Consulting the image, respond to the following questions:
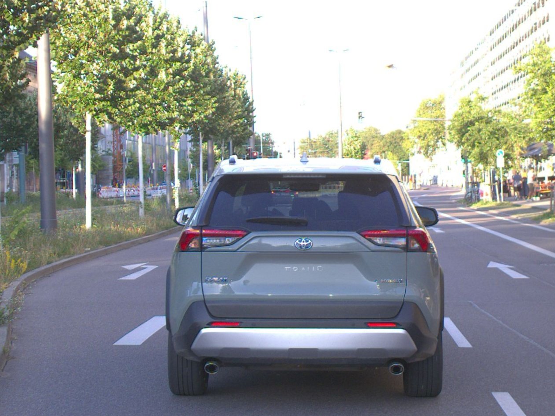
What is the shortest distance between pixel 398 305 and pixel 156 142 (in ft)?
127

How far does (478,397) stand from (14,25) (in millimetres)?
18607

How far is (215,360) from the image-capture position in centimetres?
890

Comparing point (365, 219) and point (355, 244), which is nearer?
point (355, 244)

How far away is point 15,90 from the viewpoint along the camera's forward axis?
27.2 m

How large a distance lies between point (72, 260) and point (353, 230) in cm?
1837

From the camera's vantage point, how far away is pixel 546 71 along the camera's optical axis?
54.2 metres

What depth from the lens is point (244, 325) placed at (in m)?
8.98

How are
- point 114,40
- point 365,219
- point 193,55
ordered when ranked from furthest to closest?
1. point 193,55
2. point 114,40
3. point 365,219

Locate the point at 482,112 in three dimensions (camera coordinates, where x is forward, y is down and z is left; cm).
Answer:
(7956, -497, -1077)

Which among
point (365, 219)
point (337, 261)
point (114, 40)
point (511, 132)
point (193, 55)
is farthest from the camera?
point (511, 132)

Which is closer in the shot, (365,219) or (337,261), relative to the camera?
(337,261)

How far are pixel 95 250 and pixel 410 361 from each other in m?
22.0

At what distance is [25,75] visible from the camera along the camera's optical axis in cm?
2730

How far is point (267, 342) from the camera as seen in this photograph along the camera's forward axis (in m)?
8.87

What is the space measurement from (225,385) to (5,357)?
359 centimetres

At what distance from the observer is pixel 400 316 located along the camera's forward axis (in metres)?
8.92

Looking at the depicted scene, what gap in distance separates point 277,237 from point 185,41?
38602 mm

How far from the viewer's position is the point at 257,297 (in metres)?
8.91

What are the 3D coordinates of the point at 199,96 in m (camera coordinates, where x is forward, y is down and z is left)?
(47.80, -3.50, 2.47)

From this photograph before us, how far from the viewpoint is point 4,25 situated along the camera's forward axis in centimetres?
2697

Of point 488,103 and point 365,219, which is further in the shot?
point 488,103

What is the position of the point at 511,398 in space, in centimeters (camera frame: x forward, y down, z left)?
(1074, 133, -165)
